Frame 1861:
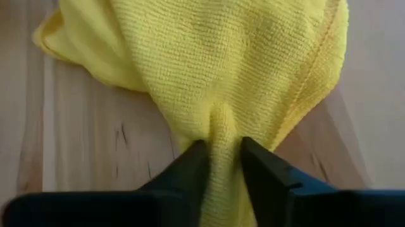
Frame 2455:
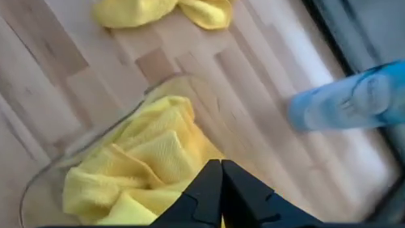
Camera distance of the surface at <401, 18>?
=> 50.7 cm.
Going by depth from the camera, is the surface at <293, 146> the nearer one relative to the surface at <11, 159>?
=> no
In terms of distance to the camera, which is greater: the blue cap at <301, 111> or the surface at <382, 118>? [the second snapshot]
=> The farther one is the blue cap at <301, 111>.
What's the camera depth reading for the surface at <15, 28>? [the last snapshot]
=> The surface at <15, 28> sits about 26.8 cm away.
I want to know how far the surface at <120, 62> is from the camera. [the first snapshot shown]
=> Approximately 10.0 cm.
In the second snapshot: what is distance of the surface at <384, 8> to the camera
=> It's about 49.1 cm away.
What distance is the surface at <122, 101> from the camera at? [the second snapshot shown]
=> It's 29.6 cm away.
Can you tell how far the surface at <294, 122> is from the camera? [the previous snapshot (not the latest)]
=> 9.5 cm.
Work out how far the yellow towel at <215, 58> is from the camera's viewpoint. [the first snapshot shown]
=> It's about 9.6 cm away.
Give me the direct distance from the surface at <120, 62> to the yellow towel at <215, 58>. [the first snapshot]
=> ~4.6 cm
